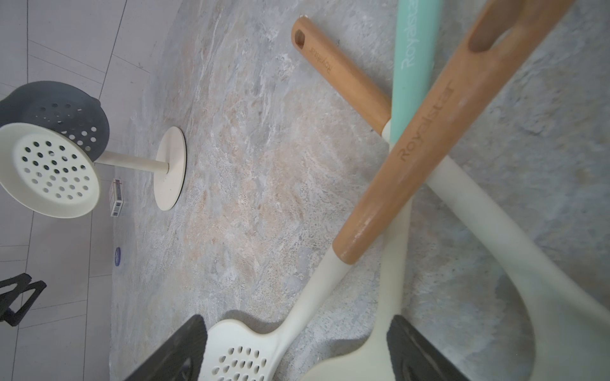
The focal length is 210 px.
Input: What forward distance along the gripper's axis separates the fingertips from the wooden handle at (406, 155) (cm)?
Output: 3.1 centimeters from the fingertips.
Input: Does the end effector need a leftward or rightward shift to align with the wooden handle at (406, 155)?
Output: Right, that's it.
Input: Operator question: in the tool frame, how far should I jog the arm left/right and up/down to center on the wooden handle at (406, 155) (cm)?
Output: In gripper coordinates, pointing the fingers straight at the wooden handle at (406, 155) calls for a shift of 4.8 centimeters to the right and 6.3 centimeters up.
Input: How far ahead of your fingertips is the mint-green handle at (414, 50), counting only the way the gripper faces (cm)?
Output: Around 6.8 centimeters forward.
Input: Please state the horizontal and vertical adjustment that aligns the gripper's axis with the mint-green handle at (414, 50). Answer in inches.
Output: The sideways and vertical offset from the gripper's axis to the mint-green handle at (414, 50) is 2.4 inches to the right and 4.1 inches up.
